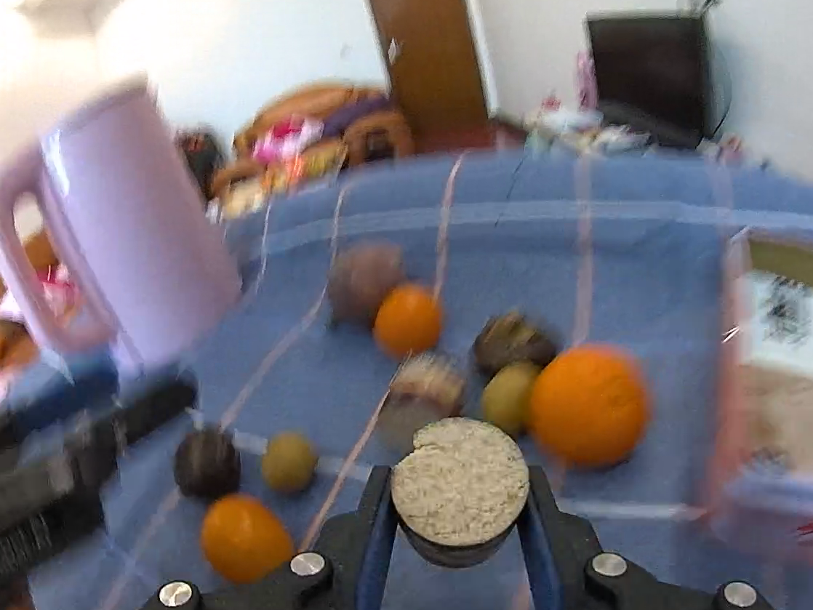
- I'm about to grab the orange at pixel x=587, y=402. How wide is it?
- I'd put it at 46 mm.
- Next: the pink jug or the matte yellow-green ball-shaped fruit at pixel x=288, y=461, which is closer to the camera?
- The matte yellow-green ball-shaped fruit is nearer the lens.
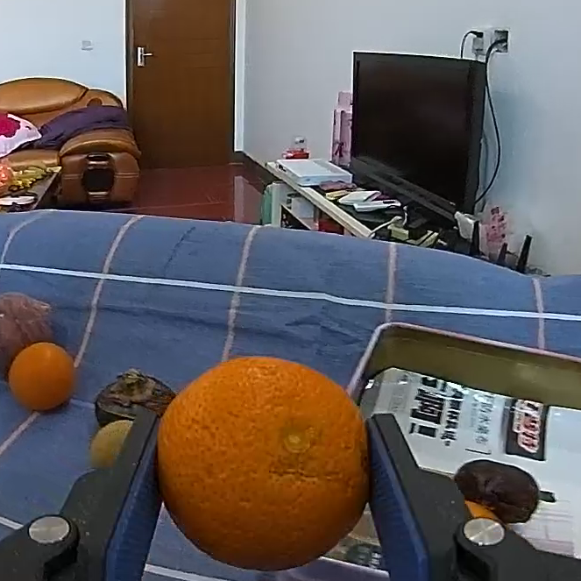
- Next: the dark fruit at pixel x=506, y=488 or the orange at pixel x=262, y=444, which is closer to the camera?
- The orange is nearer the lens.
